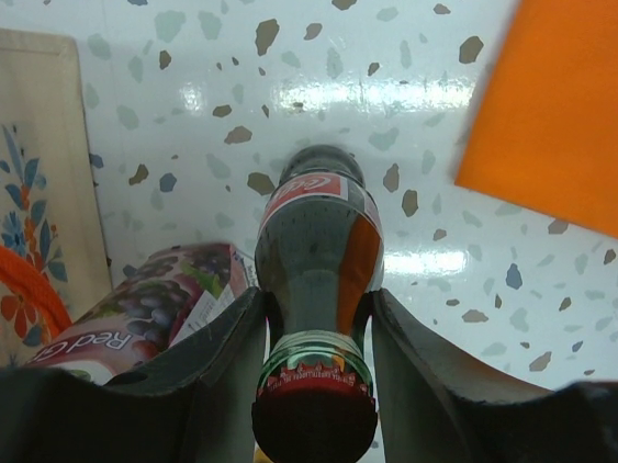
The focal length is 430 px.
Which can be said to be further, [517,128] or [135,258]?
[135,258]

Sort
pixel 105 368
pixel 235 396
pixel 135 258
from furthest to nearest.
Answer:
pixel 135 258 > pixel 105 368 > pixel 235 396

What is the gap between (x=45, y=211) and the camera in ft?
1.038

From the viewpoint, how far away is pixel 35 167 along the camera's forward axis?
12.10 inches

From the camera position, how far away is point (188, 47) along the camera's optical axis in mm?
307

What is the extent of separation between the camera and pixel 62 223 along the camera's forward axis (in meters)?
0.327

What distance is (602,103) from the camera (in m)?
0.273

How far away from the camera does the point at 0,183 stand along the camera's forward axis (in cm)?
25.7

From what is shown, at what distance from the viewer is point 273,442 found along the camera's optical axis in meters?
0.099

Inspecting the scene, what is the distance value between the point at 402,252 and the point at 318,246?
0.194 m

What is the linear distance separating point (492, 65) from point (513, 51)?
0.067 ft

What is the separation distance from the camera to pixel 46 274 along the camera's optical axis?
31.5 cm

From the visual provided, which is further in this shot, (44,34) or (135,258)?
(135,258)

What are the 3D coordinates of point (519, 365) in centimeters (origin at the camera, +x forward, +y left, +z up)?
(35.3, -17.8, -11.3)

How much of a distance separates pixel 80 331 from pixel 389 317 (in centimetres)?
16.5

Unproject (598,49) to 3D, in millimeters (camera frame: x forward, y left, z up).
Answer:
(267, -182, 114)

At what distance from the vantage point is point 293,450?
100 mm

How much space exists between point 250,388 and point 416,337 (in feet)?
0.134

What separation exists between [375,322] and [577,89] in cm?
24.6

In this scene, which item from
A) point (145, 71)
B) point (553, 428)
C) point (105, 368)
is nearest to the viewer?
point (553, 428)

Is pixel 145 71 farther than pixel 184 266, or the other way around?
pixel 145 71

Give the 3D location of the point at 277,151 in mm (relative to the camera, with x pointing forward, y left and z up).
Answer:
(322, 23, 58)

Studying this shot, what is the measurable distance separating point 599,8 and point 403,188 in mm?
163
